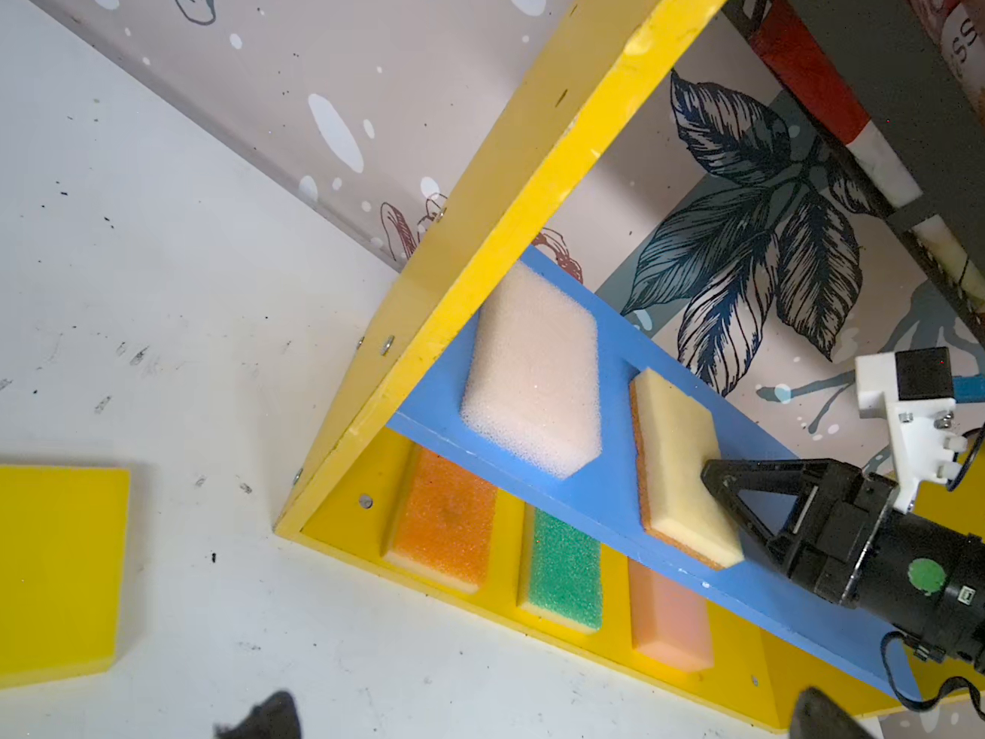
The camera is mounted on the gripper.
Quick check: is the green sponge at pixel (558, 550) left or right of the hand in the frame?
Answer: right
In this view, are the fingertips located to the left of the orange sponge at pixel (438, 540)?
Answer: Nope
From where the camera sits, is the salmon sponge at pixel (533, 387) closer or farther than the green sponge at pixel (558, 550)?
Answer: closer
